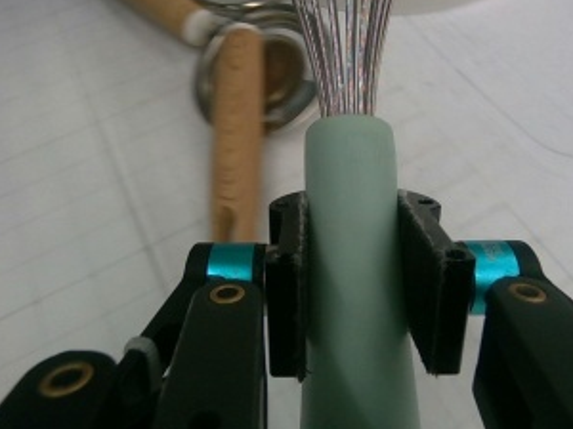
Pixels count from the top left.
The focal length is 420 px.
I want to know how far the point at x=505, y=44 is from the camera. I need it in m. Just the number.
0.212

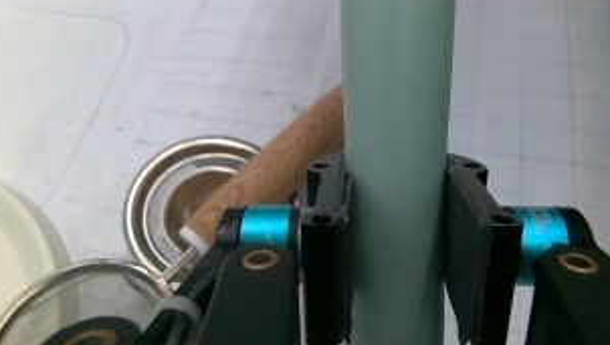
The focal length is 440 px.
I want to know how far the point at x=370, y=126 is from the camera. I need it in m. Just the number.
0.088

